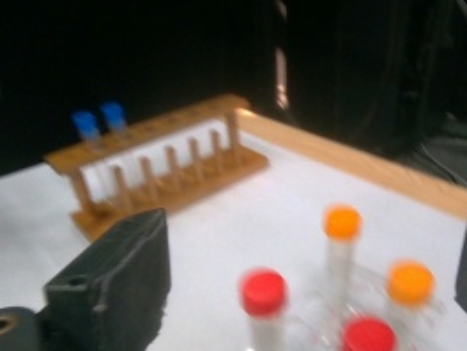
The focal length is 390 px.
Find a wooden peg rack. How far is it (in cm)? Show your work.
Pixel: (170, 190)
Endpoints: (143, 121), (174, 209)
Apparent size = sqrt((174 - 143)**2 + (209 - 121)**2) = 93 px
True size ~ 10.6 cm
Depth = focal length * true size / apparent size = 390 * 10.6 / 93 = 44.5 cm
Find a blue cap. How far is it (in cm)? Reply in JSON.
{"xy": [112, 110], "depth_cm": 38.1}
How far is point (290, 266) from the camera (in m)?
0.36
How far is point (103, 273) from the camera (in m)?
0.06
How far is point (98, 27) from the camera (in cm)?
106.7
